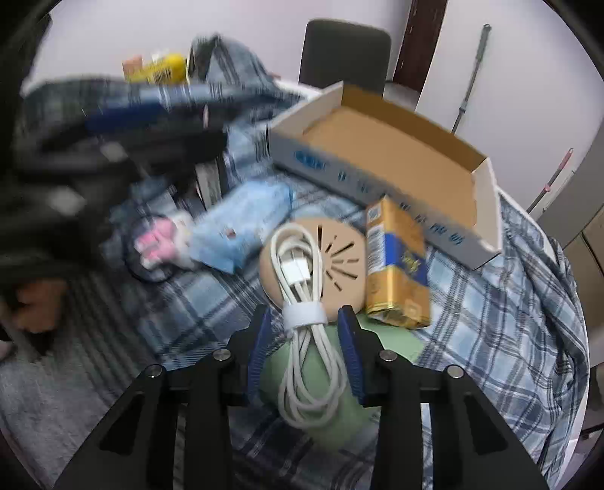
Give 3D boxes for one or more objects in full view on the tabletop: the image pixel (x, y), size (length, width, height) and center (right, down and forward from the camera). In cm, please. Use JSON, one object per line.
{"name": "light blue packet", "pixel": [223, 239], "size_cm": [8.0, 4.5, 3.4], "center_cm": [-4.3, -1.4, 16.5]}

